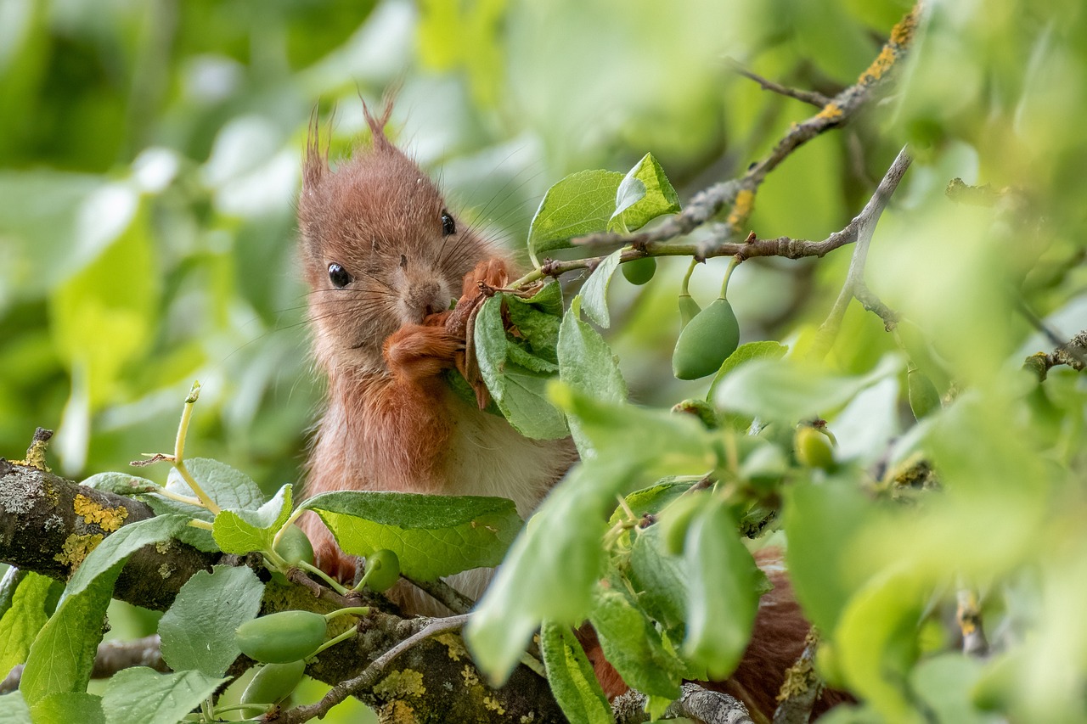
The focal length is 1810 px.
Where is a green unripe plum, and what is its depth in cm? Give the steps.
Position in the image: (282, 636)
Edge pixels: (237, 642), (327, 627)
Span in the image = √((327 - 237)² + (642 - 627)²) = 91 px
Real span ≈ 2.3 cm
Depth = focal length · real span / span in the image = 1810 · 2.3 / 91 = 45.7 cm
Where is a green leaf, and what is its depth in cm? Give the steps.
Position in the image: (549, 565)
Edge pixels: (481, 668), (618, 459)
Span in the image = √((618 - 481)² + (668 - 459)²) = 250 px
Real span ≈ 4.5 cm
Depth = focal length · real span / span in the image = 1810 · 4.5 / 250 = 32.6 cm
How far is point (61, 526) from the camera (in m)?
0.52
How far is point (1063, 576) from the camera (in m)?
0.29
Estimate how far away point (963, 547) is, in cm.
28.7
